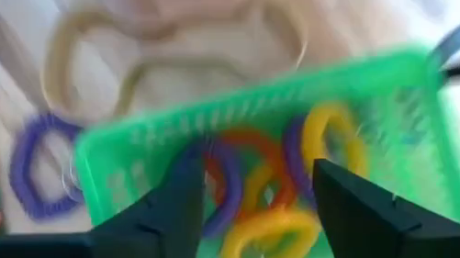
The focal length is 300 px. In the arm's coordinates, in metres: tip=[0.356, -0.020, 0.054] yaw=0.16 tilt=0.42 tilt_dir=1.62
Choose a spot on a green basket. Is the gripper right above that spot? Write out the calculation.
Green basket: pixel (375, 100)
Where the gripper would land: (252, 158)
Offset right in the picture ≈ 0.072 m
Offset up in the picture ≈ 0.033 m
Picture right, in the arm's axes = (cos(yaw), sin(yaw)) = (cos(0.16), sin(0.16)) = (0.987, 0.159)
Picture up, in the arm's axes = (-sin(yaw), cos(yaw)) = (-0.159, 0.987)
Move = offset right × picture right + offset up × picture up = 0.072 × (0.987, 0.159) + 0.033 × (-0.159, 0.987) = (0.066, 0.044) m
Target = tip + move = (0.356, -0.020) + (0.066, 0.044) = (0.422, 0.024) m
Distance to move = √(0.066² + 0.044²) = 0.079 m
Lined up (within 0.02 m)? 0.079 ≥ 0.02, so no
